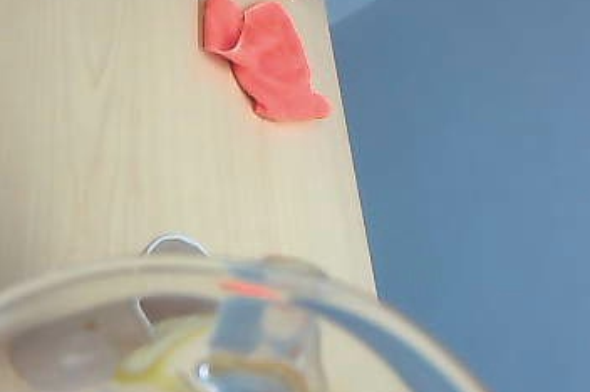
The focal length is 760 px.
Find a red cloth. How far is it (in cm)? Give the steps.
Location: (257, 39)
Endpoints: (232, 0), (286, 119)
Size in pixels = √((286 − 232)² + (119 − 0)²) = 131 px
Physical size ≈ 12.4 cm
Depth = focal length × physical size / size in pixels = 760 × 12.4 / 131 = 71.9 cm
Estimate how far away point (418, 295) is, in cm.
190.5
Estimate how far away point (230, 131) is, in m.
0.651
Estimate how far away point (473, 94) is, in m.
2.126
